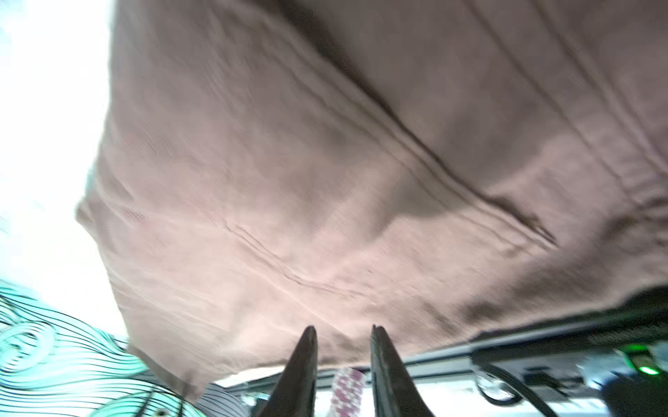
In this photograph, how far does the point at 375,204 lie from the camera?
0.11 metres

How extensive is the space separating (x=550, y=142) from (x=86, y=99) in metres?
0.20

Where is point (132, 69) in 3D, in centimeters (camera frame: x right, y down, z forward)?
(-8.6, -5.2, 9.5)

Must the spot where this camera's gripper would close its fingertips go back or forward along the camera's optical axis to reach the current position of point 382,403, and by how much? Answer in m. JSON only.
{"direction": "back", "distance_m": 0.018}

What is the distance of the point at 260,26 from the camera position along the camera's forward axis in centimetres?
7.3

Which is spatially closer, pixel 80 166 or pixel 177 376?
pixel 80 166

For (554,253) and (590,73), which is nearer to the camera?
(590,73)

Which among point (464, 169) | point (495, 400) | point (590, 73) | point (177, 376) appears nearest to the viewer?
point (590, 73)

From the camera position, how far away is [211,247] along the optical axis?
0.523 ft

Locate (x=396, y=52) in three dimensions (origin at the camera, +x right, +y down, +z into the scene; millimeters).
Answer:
(16, -43, 71)

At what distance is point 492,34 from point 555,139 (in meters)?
0.04

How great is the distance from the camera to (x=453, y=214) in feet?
0.33

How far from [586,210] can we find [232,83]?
0.14 metres

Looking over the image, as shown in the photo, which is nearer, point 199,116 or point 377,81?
point 377,81

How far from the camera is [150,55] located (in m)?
0.09

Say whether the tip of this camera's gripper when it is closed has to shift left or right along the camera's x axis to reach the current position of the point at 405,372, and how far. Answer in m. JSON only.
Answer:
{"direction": "right", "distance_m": 0.020}

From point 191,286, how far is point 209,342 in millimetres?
193

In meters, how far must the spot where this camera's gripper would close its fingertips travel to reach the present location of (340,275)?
0.05

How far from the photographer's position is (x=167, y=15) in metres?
0.08

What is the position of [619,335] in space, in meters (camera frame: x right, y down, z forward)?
(0.154, 0.068, 0.129)

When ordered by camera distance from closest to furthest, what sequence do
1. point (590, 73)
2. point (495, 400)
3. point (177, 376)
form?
1. point (590, 73)
2. point (495, 400)
3. point (177, 376)

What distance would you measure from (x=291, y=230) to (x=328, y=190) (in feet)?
0.12

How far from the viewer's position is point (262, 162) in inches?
4.11

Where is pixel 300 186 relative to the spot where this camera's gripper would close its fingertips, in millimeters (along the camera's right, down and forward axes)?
(-19, -59, 15)

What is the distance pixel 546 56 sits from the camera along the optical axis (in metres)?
0.06

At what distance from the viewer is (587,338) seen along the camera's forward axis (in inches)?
5.54

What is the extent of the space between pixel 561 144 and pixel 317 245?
0.11 m
